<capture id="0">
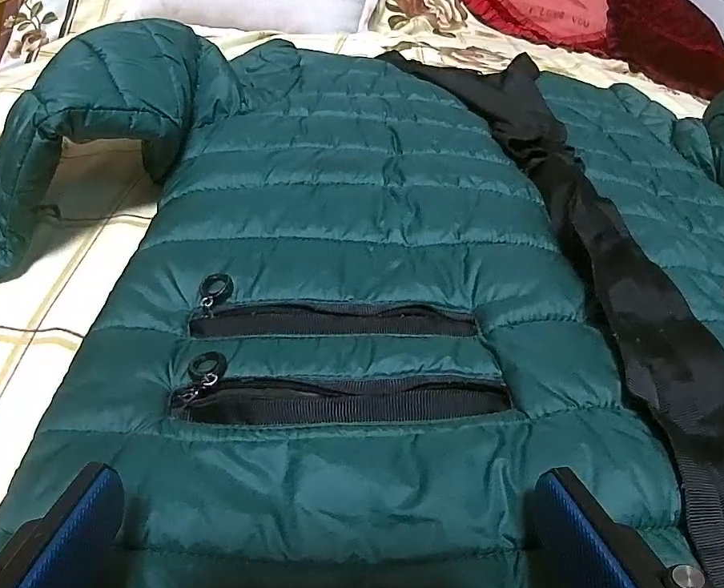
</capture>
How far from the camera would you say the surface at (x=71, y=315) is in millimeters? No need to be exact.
Around 209 mm.

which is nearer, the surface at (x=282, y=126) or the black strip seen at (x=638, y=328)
That's the black strip seen at (x=638, y=328).

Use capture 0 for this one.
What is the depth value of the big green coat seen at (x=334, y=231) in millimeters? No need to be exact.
Around 220 mm.

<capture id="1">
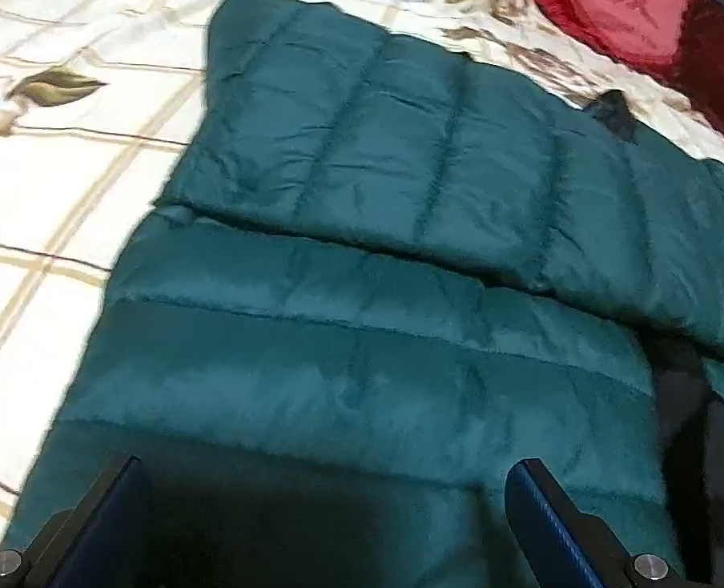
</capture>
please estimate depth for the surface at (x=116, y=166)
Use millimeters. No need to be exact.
Somewhere near 228 mm.

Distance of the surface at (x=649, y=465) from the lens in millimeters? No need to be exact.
It's about 146 mm away.

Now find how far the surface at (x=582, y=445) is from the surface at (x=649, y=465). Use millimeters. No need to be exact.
roughly 31 mm

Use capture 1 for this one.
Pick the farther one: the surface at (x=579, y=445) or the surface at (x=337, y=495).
The surface at (x=579, y=445) is further.

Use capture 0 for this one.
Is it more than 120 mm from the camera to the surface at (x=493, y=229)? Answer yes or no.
Yes.

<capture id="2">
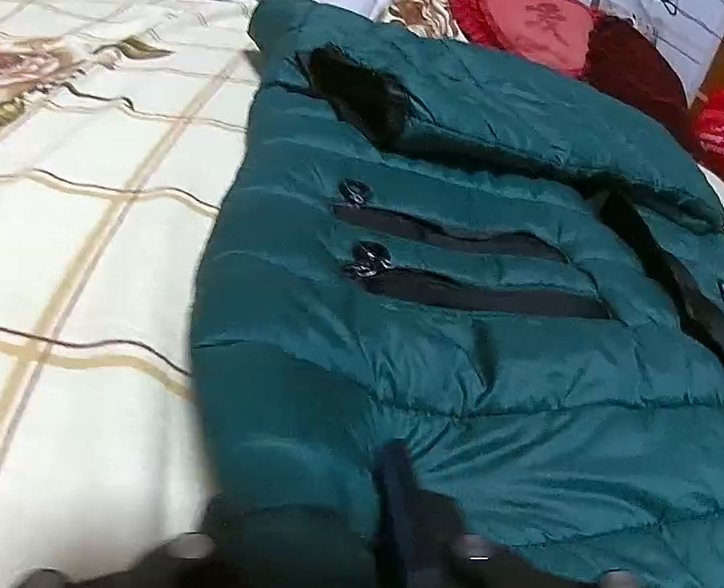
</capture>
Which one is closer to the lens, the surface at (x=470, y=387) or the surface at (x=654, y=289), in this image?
Going with the surface at (x=470, y=387).

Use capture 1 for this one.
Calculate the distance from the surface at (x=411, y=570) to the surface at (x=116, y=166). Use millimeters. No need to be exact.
Roughly 228 mm in a straight line.

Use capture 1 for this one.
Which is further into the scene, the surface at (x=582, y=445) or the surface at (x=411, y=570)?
The surface at (x=582, y=445) is the more distant one.

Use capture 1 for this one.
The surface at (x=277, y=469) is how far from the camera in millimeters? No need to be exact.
Estimated at 124 mm.

